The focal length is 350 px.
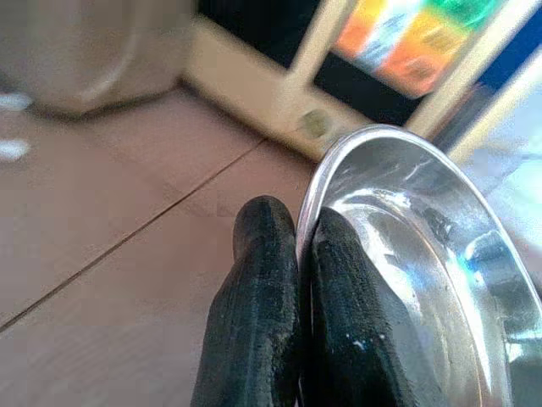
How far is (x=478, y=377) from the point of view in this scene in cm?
16.3

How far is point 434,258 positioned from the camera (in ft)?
0.593

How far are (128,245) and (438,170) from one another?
0.154 meters

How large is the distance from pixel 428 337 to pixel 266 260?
133 mm

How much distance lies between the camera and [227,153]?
252 mm

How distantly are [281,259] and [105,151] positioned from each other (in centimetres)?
17.1

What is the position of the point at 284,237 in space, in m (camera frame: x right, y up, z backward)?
(0.003, -0.008, -0.075)

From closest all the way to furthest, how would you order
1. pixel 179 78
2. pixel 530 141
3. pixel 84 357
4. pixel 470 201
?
pixel 84 357 → pixel 470 201 → pixel 179 78 → pixel 530 141

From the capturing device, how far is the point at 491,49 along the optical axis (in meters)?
0.192

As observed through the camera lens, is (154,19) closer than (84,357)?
No

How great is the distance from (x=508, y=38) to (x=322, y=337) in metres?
0.210

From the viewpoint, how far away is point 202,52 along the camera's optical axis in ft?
0.834

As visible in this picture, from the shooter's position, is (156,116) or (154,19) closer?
(154,19)

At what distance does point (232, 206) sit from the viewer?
215 mm

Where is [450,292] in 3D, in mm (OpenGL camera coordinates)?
(95, -47, -179)

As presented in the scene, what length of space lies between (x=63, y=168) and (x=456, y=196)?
0.206 metres

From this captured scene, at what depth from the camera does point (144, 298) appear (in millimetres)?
144

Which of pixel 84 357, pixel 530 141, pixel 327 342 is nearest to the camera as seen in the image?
pixel 327 342

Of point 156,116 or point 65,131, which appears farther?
point 156,116

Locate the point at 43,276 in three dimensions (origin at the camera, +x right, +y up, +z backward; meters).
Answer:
(-0.090, -0.029, -0.135)

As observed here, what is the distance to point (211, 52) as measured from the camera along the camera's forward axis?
0.829 feet

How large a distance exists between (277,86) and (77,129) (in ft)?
0.440

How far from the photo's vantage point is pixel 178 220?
18.6 cm
